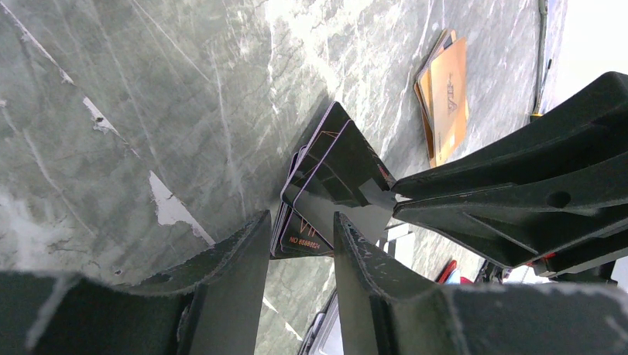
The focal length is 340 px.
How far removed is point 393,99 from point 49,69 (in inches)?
6.75

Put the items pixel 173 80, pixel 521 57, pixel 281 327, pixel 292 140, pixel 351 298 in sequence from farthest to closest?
pixel 521 57 > pixel 281 327 > pixel 292 140 > pixel 173 80 > pixel 351 298

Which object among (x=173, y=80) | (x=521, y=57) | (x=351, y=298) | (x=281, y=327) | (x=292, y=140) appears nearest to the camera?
(x=351, y=298)

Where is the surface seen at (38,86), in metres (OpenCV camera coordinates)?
(-0.071, -0.023, 0.085)

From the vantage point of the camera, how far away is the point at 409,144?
0.236m

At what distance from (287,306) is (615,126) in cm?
18.5

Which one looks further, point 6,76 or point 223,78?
point 223,78

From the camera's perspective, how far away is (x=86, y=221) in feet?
0.330

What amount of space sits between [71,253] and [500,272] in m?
0.593

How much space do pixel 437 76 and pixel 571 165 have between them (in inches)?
3.78

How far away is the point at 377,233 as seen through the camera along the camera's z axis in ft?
0.699

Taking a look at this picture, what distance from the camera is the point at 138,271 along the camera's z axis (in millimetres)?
116

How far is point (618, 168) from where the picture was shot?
0.464 feet

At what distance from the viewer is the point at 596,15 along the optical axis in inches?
20.42

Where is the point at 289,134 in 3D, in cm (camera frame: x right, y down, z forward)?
(-1.1, -1.9, 15.3)

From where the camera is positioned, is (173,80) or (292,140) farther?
(292,140)

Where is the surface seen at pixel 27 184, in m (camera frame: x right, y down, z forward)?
(-0.076, 0.002, 0.088)

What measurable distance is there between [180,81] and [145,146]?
0.024 meters

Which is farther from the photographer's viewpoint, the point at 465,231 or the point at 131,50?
the point at 465,231

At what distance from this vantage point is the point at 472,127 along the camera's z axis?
0.322m

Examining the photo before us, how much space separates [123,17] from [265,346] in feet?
0.526

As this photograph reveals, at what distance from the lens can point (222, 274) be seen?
77 mm

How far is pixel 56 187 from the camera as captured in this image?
0.305 ft
